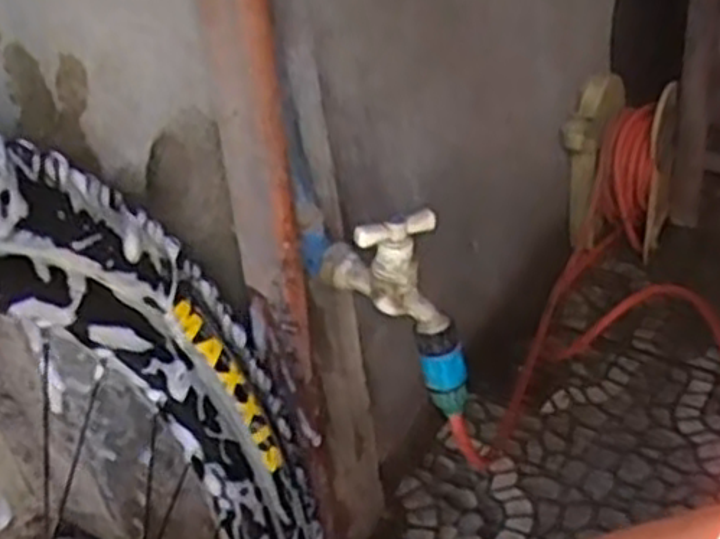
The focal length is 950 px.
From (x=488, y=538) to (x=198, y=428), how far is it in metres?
0.501

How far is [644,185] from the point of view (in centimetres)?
132.7

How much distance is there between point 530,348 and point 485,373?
2.64 inches

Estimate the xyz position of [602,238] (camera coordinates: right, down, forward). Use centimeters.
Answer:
(35.5, -4.5, 138.8)

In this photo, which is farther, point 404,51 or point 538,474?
point 538,474

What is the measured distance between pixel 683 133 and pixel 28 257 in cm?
105.3

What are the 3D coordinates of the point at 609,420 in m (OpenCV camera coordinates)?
(0.296, 0.179, 1.123)

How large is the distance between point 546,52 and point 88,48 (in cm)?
74.4

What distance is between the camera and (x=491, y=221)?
45.84 inches

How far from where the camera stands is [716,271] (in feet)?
4.267

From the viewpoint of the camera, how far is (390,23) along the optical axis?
3.033 feet

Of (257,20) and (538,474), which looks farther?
(538,474)

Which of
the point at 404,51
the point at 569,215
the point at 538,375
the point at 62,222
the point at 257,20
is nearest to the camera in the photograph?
the point at 62,222

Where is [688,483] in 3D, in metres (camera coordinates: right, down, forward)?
(0.358, 0.233, 1.027)

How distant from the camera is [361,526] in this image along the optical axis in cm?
98.9

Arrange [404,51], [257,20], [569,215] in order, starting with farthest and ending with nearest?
[569,215], [404,51], [257,20]

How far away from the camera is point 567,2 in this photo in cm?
115.9

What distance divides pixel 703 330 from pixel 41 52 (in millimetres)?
932

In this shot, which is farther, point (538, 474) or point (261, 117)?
point (538, 474)

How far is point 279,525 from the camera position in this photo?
2.222 feet

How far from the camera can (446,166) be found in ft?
3.456

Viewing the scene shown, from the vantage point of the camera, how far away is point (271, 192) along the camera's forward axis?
1.984ft

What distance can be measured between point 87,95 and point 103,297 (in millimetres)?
129
